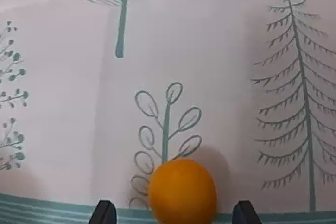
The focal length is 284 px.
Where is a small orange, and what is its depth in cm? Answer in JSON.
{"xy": [182, 196], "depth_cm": 11.8}
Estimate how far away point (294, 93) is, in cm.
14.9
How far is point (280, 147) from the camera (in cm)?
14.4
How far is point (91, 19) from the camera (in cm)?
17.2
